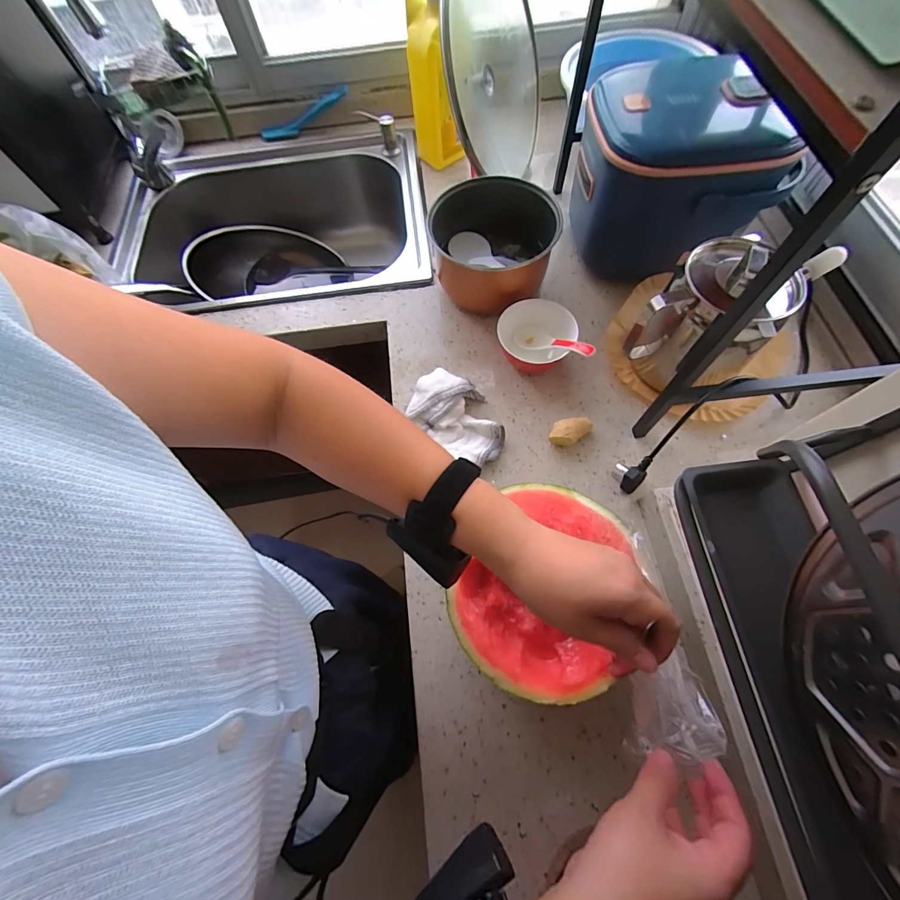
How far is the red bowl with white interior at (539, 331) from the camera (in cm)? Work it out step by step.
Edges: (496, 334), (579, 334)
Real size across the view ≈ 12.2 cm
Apparent size = 579 − 496 = 83 px
Focal length ≈ 400 px
Depth = focal length × real size / apparent size = 400 × 12.2 / 83 = 58.8 cm
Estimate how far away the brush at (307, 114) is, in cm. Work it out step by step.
Edges: (262, 139), (347, 90)
Real size across the view ≈ 20.9 cm
Apparent size = √((347 − 262)² + (139 − 90)²) = 98 px
Depth = focal length × real size / apparent size = 400 × 20.9 / 98 = 85.3 cm
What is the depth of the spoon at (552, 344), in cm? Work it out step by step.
Edges: (520, 343), (595, 350)
Real size across the view ≈ 11.0 cm
Apparent size = √((595 − 520)² + (350 − 343)²) = 75 px
Depth = focal length × real size / apparent size = 400 × 11.0 / 75 = 58.7 cm
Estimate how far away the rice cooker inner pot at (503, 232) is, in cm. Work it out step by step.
Edges: (495, 176), (495, 315)
Real size across the view ≈ 22.3 cm
Apparent size = 315 − 176 = 139 px
Depth = focal length × real size / apparent size = 400 × 22.3 / 139 = 64.2 cm
